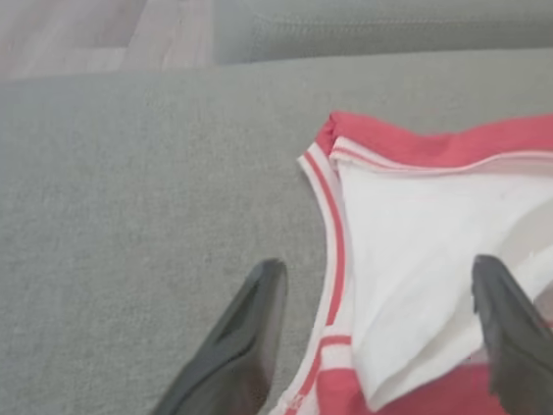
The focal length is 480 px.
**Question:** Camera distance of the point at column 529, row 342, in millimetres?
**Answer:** 72 millimetres

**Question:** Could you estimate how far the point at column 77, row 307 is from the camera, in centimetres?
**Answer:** 21.1 centimetres

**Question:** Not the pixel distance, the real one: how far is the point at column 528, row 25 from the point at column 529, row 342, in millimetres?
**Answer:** 561 millimetres

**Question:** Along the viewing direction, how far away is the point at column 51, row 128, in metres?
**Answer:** 0.317 metres

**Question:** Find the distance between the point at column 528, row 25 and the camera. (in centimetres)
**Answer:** 51.1 centimetres

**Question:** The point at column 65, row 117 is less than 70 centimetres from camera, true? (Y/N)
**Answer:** Y

